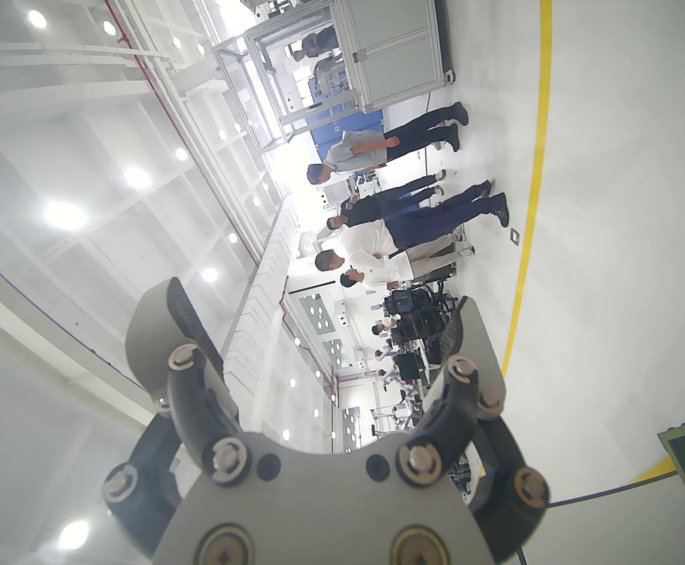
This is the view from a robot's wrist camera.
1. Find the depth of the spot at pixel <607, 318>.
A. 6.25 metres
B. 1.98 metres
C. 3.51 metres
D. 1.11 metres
D
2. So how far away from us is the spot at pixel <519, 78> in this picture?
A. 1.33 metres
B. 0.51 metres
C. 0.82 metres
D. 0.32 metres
A
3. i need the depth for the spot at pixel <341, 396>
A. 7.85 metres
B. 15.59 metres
A
